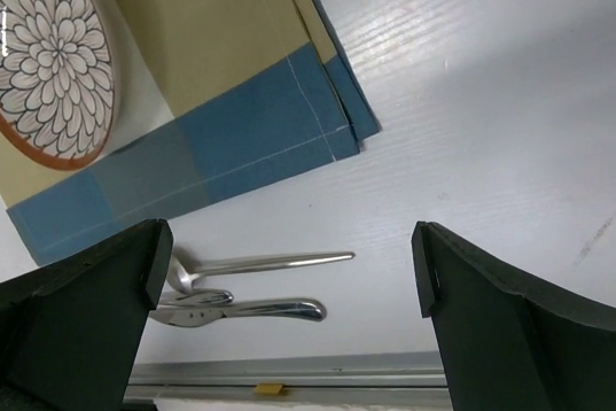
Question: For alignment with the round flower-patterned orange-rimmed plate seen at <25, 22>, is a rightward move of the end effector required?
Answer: No.

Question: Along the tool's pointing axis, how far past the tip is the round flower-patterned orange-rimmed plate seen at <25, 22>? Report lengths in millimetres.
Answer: 278 millimetres.

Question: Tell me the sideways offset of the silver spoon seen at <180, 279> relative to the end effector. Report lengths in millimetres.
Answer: Left 118 millimetres.

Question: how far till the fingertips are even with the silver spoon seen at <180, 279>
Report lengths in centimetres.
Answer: 12.1 centimetres.

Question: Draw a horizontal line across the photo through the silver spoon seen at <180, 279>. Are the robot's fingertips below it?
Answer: No.

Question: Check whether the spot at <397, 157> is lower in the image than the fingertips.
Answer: No.

